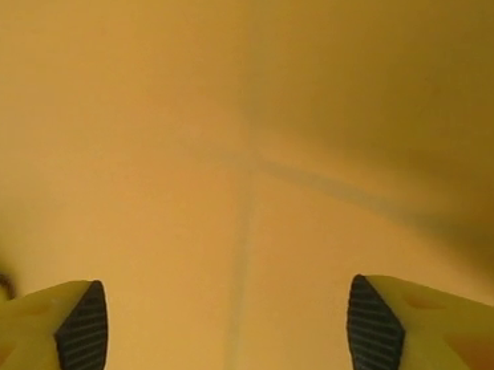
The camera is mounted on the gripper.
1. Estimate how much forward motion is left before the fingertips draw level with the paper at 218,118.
0.053 m
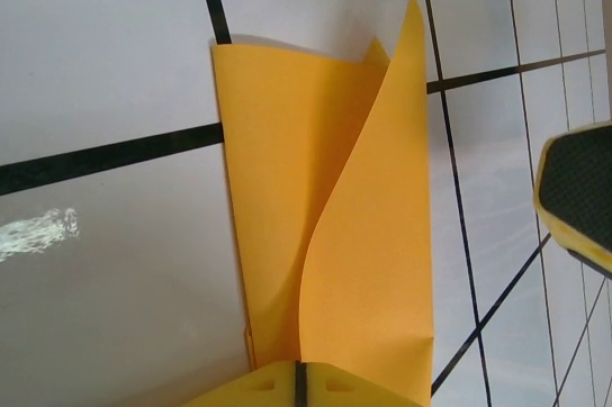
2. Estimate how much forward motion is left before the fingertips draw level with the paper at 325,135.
0.041 m
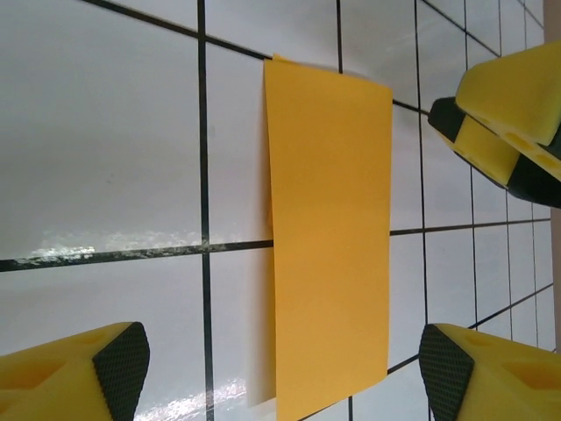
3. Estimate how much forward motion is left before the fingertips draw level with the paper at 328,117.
0.151 m
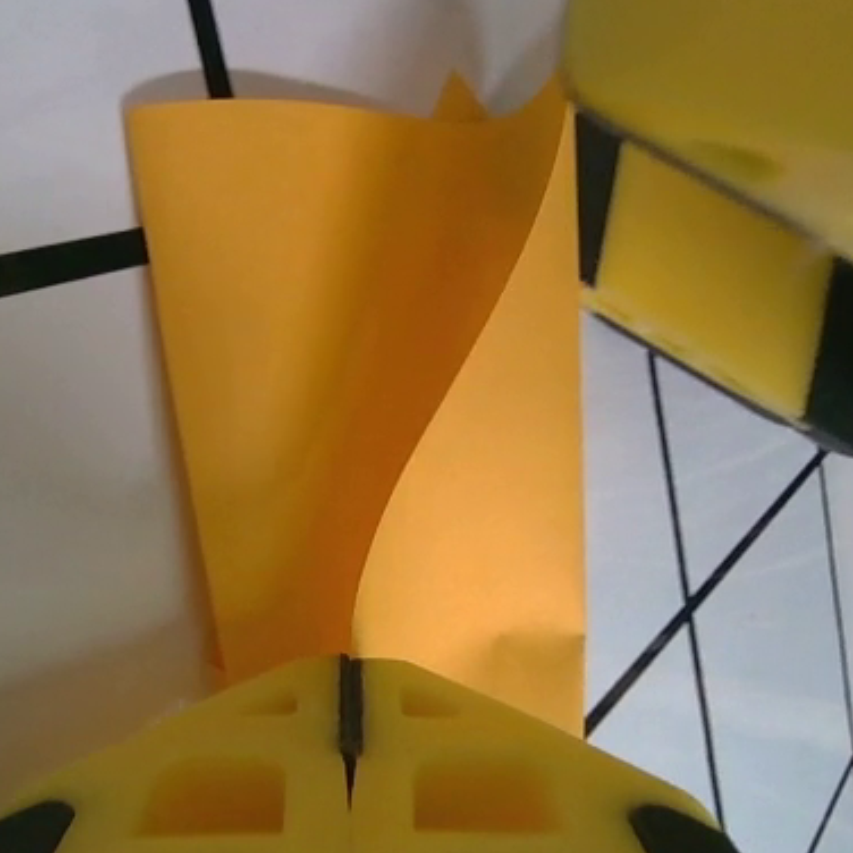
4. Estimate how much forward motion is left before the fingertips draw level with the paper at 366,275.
0.039 m
